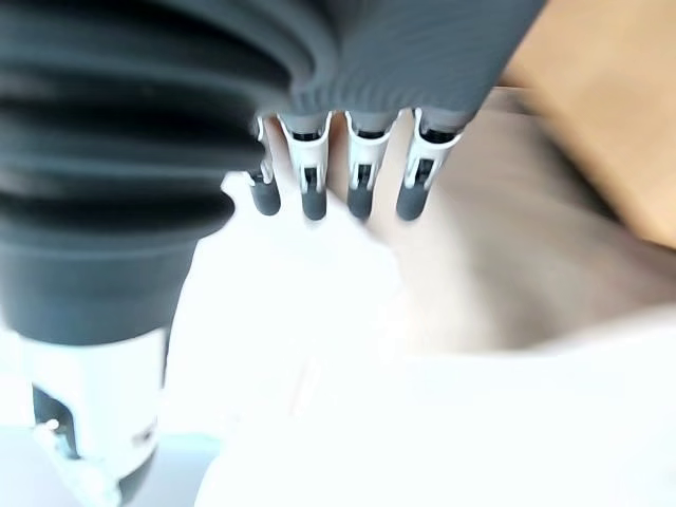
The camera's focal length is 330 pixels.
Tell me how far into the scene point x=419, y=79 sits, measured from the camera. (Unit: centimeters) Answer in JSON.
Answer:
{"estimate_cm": 7.3}
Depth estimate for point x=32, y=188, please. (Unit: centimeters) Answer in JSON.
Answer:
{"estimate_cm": 5.5}
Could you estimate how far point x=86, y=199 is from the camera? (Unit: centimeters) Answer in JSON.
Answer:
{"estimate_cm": 5.8}
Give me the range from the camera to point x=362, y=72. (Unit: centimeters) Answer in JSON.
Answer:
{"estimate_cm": 6.8}
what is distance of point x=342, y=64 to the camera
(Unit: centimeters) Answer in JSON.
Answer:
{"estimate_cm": 6.5}
